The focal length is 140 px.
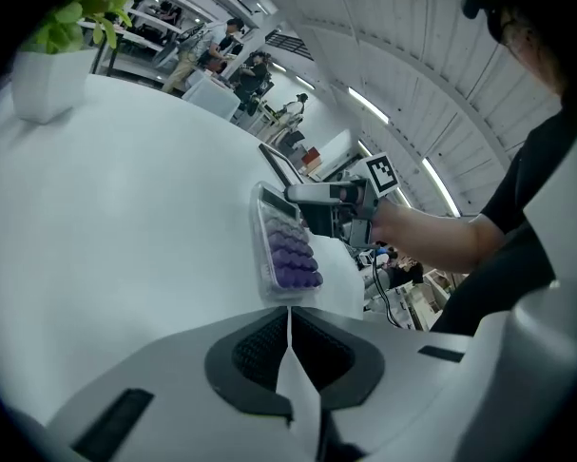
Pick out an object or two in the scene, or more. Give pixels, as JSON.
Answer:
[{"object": "calculator", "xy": [287, 252]}]

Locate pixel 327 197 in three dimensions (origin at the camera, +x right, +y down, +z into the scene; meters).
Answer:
(0.056, -0.049, 0.200)

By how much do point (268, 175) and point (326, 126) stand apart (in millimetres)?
5226

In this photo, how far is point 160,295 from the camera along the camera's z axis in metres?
0.07

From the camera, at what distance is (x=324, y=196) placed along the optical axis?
20.0 cm

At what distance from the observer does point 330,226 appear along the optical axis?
26.7 cm

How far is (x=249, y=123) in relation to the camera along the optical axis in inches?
116.85

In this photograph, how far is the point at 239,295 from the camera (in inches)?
4.57

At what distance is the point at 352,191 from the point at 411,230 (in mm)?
130

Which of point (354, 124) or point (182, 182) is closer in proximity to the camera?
point (182, 182)

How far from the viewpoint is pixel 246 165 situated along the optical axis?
25.9 cm

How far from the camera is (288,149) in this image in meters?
4.60

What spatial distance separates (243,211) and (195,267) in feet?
0.33

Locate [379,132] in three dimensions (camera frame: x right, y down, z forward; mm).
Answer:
(2592, -2816, 3245)

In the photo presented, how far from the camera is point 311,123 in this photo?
4.29 meters

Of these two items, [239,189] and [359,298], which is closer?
[239,189]

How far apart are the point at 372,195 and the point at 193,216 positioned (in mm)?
231

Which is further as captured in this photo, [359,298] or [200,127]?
[359,298]
